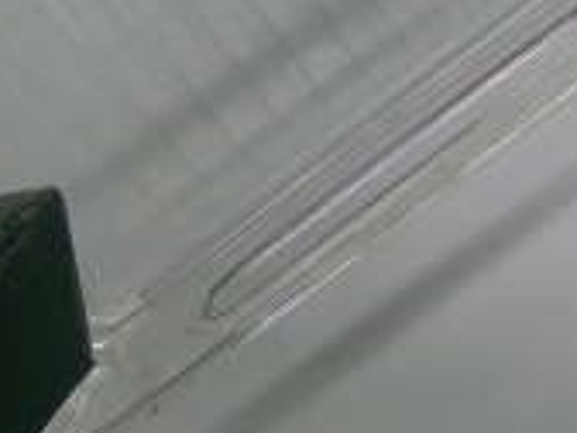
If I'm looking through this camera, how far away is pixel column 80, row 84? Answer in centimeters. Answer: 16.2
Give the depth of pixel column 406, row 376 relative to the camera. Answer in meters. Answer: 0.174
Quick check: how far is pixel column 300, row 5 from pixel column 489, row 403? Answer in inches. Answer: 4.0
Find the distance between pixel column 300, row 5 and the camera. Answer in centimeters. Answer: 16.1
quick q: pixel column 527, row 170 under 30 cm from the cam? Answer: Yep
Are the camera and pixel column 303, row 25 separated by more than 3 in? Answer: Yep
